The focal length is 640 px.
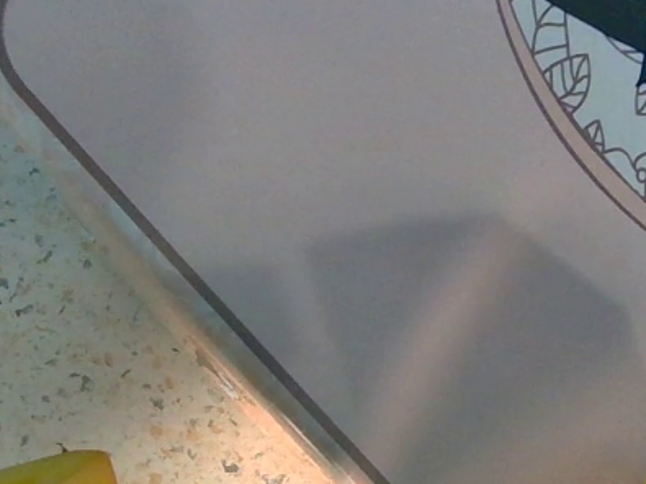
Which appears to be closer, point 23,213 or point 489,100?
point 489,100

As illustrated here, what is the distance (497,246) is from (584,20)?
5.0 cm

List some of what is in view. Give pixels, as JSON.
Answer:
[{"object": "tin", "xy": [332, 110]}]

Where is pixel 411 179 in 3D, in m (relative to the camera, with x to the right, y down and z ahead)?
(0.014, -0.010, 0.101)

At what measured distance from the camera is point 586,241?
105 mm

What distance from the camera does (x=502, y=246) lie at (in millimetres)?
101

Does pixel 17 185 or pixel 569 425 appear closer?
pixel 569 425

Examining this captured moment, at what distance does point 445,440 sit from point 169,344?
0.290 ft

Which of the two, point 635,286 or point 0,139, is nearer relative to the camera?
point 635,286

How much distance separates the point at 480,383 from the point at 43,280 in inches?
4.36

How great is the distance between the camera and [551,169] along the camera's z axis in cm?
10.7

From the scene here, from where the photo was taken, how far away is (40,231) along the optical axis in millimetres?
160

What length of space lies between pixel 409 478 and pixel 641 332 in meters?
0.048

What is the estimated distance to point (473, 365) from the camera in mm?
97

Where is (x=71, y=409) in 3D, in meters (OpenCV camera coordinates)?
(-0.059, 0.039, 0.152)

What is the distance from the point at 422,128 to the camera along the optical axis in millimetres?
104

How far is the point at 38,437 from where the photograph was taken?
0.149 m

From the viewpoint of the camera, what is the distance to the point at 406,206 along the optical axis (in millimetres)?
100
